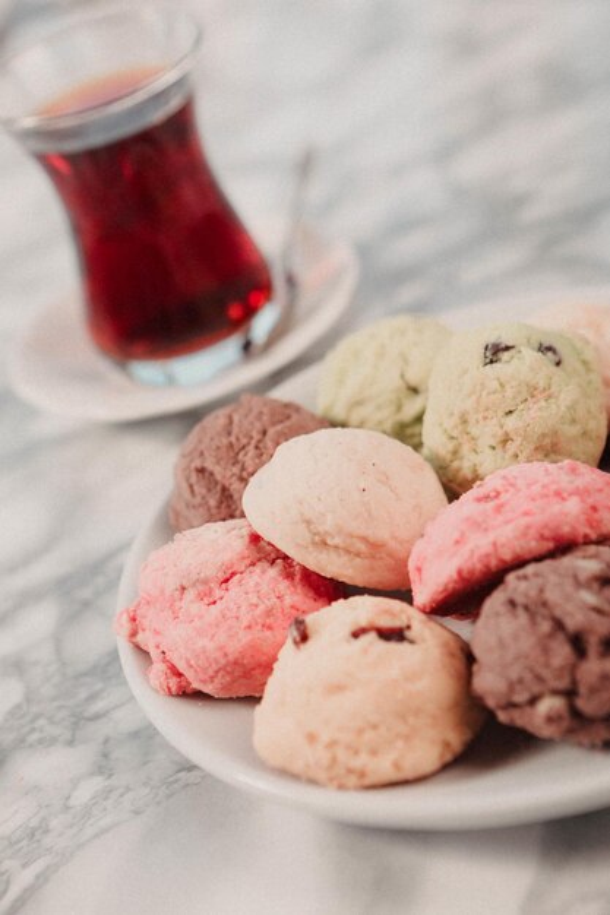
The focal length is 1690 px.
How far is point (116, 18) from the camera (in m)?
0.498
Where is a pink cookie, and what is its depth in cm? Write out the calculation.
Position in the image: (218, 610)
Edge pixels: (145, 651), (300, 566)
Size in the image = sqrt((300 - 145)^2 + (651 - 566)^2) = 177 px
Real size ≈ 3.7 cm
Depth = focal length * real size / size in the image = 1690 * 3.7 / 177 = 35.3 cm
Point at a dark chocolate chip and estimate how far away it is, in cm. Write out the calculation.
Position in the image: (383, 633)
Edge pixels: (354, 630), (413, 640)
Size in the image = sqrt((413 - 354)^2 + (640 - 630)^2) = 60 px
Real size ≈ 1.1 cm
Depth = focal length * real size / size in the image = 1690 * 1.1 / 60 = 31.0 cm
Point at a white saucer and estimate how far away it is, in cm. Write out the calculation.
Position in the image: (120, 399)
Edge pixels: (18, 393), (354, 285)
Size in the image = sqrt((354 - 18)^2 + (393 - 285)^2) = 353 px
Real size ≈ 10.5 cm
Depth = focal length * real size / size in the image = 1690 * 10.5 / 353 = 50.3 cm
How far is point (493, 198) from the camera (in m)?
0.551
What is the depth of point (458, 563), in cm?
32.1
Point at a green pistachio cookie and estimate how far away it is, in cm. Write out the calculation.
Position in the image: (382, 376)
Edge pixels: (340, 424), (432, 319)
Size in the image = sqrt((432 - 340)^2 + (424 - 319)^2) = 140 px
Real size ≈ 3.3 cm
Depth = focal length * real size / size in the image = 1690 * 3.3 / 140 = 39.8 cm
